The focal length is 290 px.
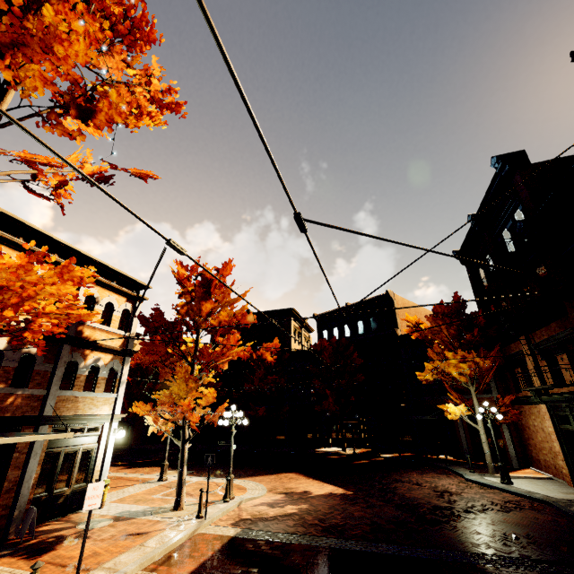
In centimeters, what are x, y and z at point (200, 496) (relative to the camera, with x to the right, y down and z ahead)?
(-311, 751, 1030)

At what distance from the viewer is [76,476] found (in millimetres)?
11242

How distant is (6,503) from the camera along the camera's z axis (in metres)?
8.99

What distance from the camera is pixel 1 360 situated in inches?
370

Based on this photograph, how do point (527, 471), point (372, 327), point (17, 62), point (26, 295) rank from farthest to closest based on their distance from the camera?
point (372, 327), point (527, 471), point (17, 62), point (26, 295)

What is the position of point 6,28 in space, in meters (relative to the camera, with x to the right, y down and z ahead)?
(-4.79, -4.42, 4.91)

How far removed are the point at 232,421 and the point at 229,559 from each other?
5932 millimetres

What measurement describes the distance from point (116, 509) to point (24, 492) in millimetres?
3273

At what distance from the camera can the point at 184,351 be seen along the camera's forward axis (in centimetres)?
1390

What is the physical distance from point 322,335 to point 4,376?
28871 millimetres

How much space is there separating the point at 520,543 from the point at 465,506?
3.47 metres

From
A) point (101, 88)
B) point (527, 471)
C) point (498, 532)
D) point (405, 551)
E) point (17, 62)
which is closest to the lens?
point (17, 62)

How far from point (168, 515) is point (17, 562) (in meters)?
4.18

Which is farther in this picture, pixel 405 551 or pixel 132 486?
pixel 132 486

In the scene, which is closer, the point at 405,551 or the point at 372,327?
the point at 405,551

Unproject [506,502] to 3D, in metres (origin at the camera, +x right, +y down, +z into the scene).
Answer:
(8.89, 8.75, 11.64)

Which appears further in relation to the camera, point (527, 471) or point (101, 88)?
point (527, 471)

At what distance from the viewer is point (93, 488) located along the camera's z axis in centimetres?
632

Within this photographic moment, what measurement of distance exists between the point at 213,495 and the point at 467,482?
1302 centimetres

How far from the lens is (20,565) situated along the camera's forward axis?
7172mm

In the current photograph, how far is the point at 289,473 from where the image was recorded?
17984mm

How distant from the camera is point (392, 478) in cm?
1614

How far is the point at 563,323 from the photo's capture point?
12664 mm
